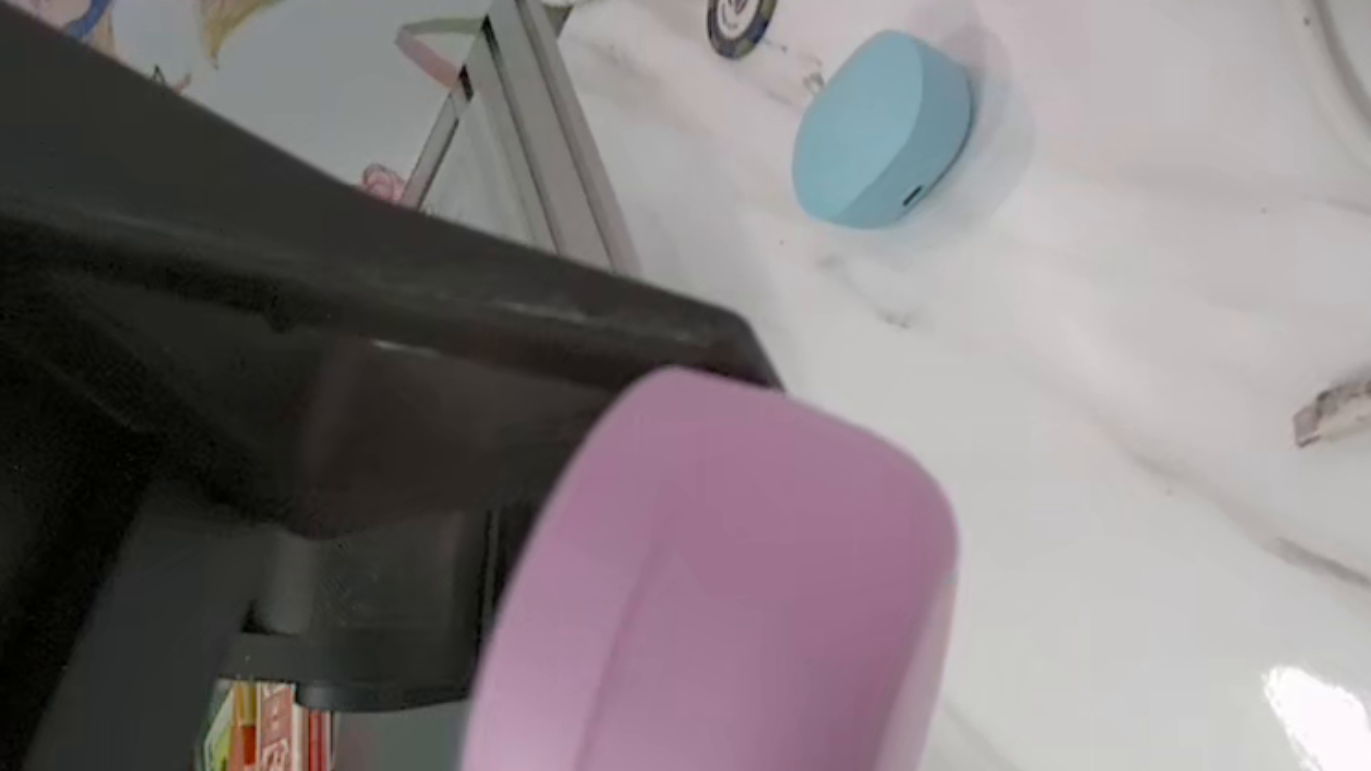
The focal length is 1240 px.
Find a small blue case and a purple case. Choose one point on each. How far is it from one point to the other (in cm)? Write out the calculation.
Small blue case: at (895, 108), depth ≈ 34.7 cm
Purple case: at (721, 624), depth ≈ 7.8 cm
Difference across the image ≈ 9.5 cm
Depth difference = 34.7 − 7.8 = 26.9 cm
Total distance = √(difference across the image² + depth difference²) = √(9.5² + 26.9²) = 28.5 cm
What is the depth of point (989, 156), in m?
0.35
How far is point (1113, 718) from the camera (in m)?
0.30
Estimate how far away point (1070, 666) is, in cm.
30.9
